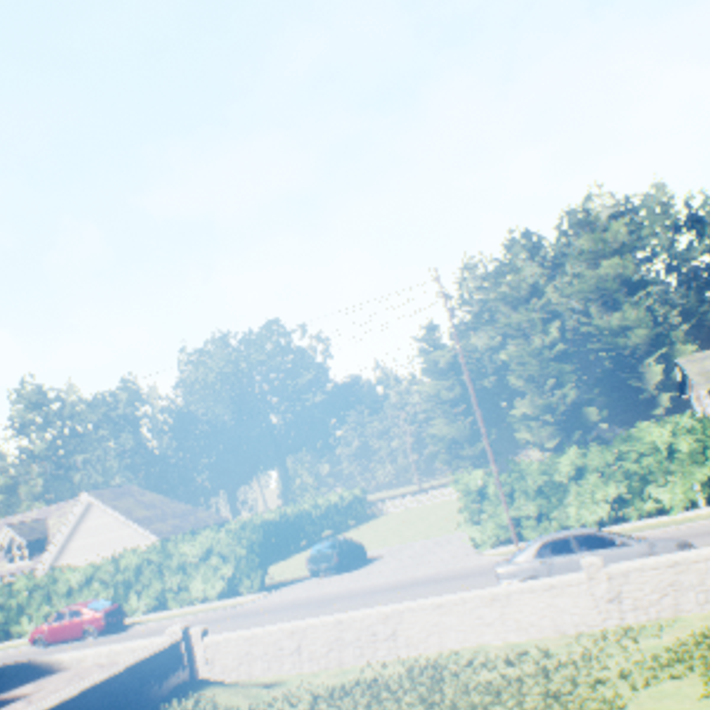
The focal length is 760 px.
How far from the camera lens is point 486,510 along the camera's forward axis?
33.3 metres

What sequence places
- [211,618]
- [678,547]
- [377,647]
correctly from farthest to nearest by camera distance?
[211,618] > [678,547] > [377,647]

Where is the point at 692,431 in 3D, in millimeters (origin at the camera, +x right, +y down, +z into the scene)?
(12739, 3106, 31405)

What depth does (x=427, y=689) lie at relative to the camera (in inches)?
549

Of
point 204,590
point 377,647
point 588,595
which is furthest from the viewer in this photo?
point 204,590

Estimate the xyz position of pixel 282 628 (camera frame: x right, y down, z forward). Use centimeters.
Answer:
(-193, 695, 1891)

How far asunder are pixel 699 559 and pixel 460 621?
16.8 ft

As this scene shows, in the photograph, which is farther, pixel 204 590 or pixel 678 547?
pixel 204 590

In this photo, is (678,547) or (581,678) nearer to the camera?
(581,678)

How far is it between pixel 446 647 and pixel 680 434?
58.6 feet

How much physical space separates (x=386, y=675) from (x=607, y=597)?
4.96 m

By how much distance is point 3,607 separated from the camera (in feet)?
135

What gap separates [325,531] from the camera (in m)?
71.3

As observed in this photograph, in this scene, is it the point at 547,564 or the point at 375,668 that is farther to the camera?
the point at 547,564

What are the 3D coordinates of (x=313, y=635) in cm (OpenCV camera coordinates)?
(-114, 701, 1869)

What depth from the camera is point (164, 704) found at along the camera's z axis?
589 inches

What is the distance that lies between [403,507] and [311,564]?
42266 mm

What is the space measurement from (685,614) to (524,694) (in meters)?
6.51

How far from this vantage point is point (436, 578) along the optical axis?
28.9m

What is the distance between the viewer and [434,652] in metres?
17.9

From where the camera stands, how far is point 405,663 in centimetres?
1727

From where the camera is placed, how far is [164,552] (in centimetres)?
3803

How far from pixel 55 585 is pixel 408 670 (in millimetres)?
29832
